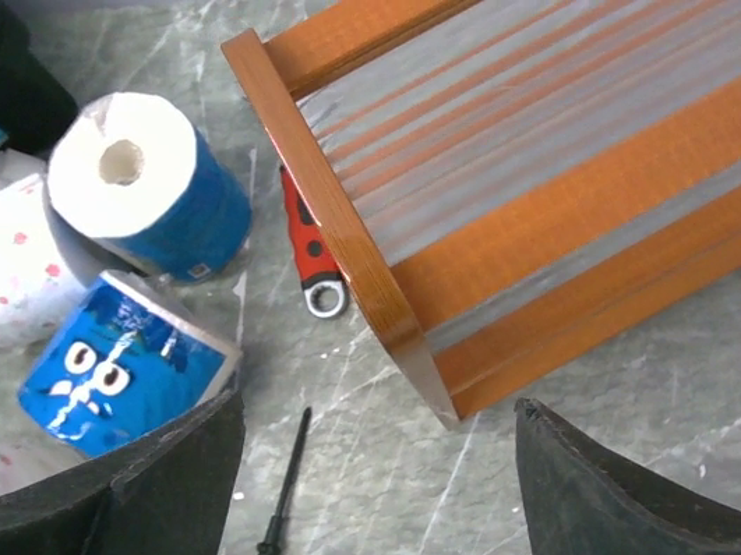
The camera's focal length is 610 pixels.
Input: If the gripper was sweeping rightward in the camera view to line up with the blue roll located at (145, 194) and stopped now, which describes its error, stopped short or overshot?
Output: Overshot.
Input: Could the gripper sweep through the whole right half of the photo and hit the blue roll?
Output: No.
